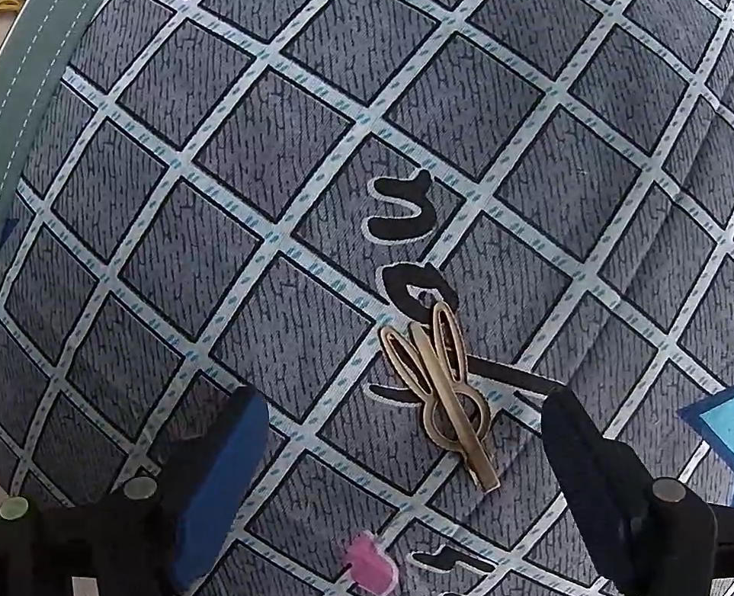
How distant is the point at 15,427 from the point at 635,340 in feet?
0.74

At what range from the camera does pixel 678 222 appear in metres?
0.13

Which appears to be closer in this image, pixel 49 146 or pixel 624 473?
pixel 624 473

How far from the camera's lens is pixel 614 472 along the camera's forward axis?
76mm

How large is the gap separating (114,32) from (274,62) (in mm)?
69

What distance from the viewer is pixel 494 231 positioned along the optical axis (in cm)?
13.3

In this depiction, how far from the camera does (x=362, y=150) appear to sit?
0.13 metres

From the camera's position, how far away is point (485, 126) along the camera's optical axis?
131 millimetres

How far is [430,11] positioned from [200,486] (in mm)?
146

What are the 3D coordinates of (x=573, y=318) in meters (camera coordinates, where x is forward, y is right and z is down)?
(0.131, 0.062, 0.007)

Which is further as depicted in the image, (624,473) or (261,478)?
(261,478)

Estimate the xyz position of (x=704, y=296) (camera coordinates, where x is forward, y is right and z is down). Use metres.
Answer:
(0.130, 0.114, 0.001)

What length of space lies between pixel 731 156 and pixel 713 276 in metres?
0.05

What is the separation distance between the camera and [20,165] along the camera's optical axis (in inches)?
5.37

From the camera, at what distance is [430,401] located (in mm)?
134

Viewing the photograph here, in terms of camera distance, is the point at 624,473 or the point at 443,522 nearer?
the point at 624,473

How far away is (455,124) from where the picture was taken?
0.13 m

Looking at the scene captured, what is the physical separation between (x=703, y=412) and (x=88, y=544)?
0.18 m

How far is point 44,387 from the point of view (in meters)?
0.14

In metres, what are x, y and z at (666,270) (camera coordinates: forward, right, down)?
(0.130, 0.097, -0.008)
